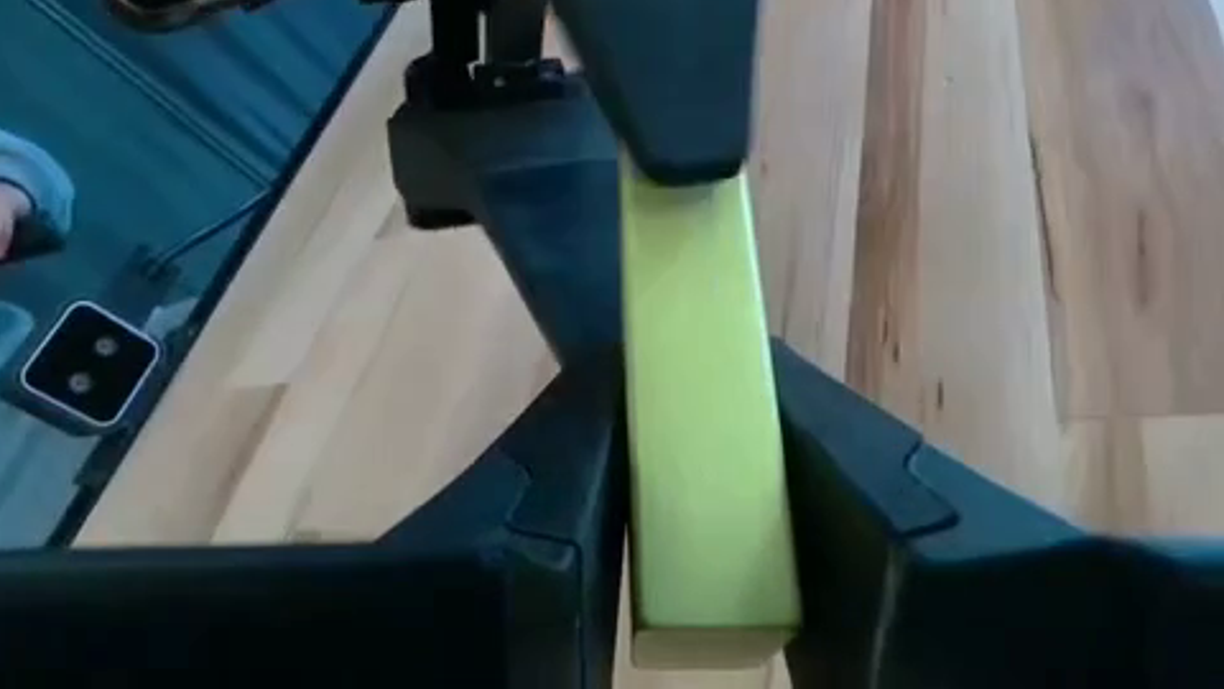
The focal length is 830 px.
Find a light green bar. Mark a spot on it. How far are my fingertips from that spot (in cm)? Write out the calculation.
Where the fingertips would meet: at (692, 373), depth ≈ 10.9 cm
Light green bar: at (712, 549), depth ≈ 7.4 cm
Ahead = object depth - fingertip depth = 7.4 - 10.9 = -3.5 cm
Right of the fingertips ≈ -0.2 cm
Down from the fingertips ≈ 1.0 cm
Straight-line distance = √(ahead² + right² + down²) = √((-3.5)² + (-0.2)² + 1.0²) = 3.6 cm
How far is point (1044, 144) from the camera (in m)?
0.20
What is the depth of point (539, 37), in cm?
17.0
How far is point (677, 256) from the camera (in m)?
0.09
